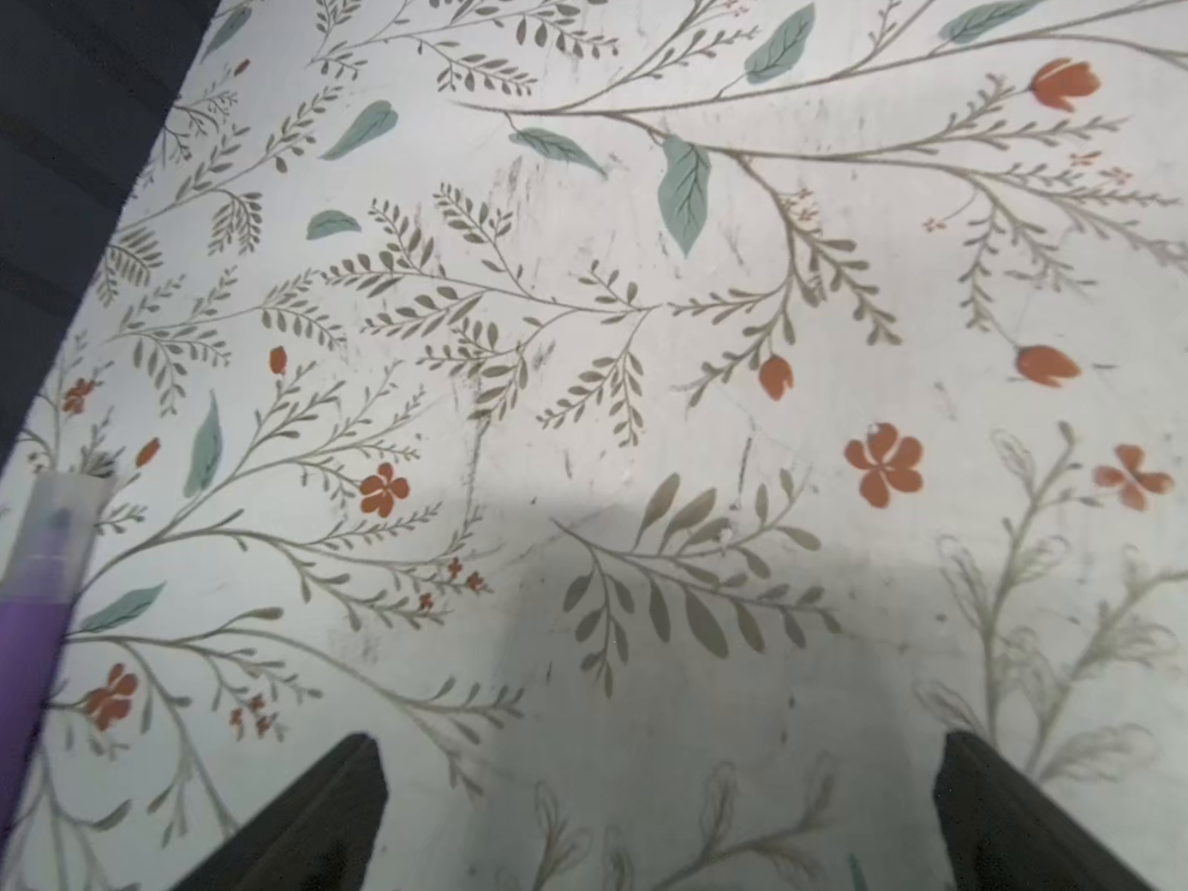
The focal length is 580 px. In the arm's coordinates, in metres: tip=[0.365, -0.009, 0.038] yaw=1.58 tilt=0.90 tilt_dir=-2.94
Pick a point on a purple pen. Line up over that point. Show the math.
Purple pen: pixel (2, 703)
Spot straight below the gripper: (683, 744)
Offset right in the picture ≈ -0.190 m
Offset up in the picture ≈ 0.008 m
Picture right, in the arm's axes = (cos(yaw), sin(yaw)) = (cos(1.58), sin(1.58)) = (-0.009, 1.000)
Picture up, in the arm's axes = (-sin(yaw), cos(yaw)) = (-1.000, -0.009)
Move = offset right × picture right + offset up × picture up = -0.190 × (-0.009, 1.000) + 0.008 × (-1.000, -0.009) = (-0.006, -0.190) m
New position = tip + move = (0.365, -0.009) + (-0.006, -0.190) = (0.359, -0.199) m
Length of the move = √((-0.006)² + (-0.190)²) = 0.190 m
Lined up before moving (within 0.02 m)? 0.190 ≥ 0.02, so no
